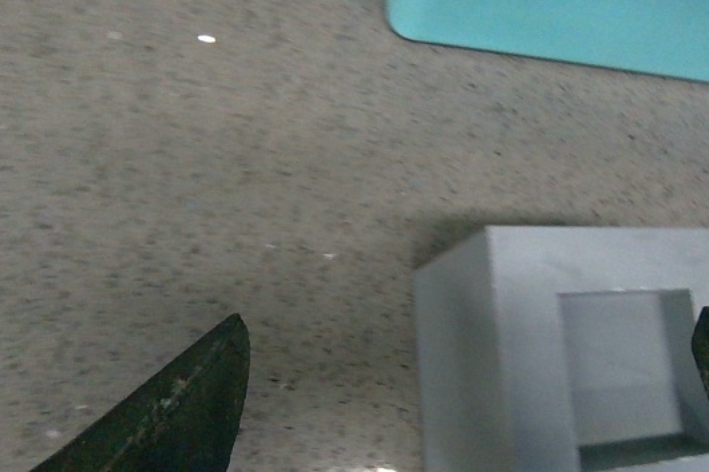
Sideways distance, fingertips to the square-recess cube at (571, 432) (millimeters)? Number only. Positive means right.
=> +32
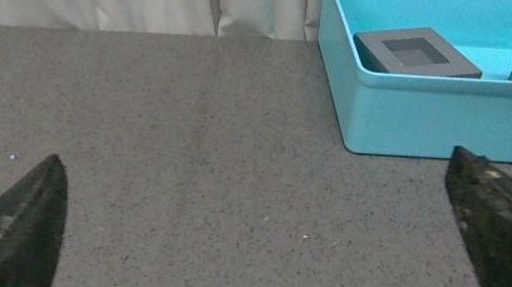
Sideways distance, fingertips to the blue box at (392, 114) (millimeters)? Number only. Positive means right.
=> +163
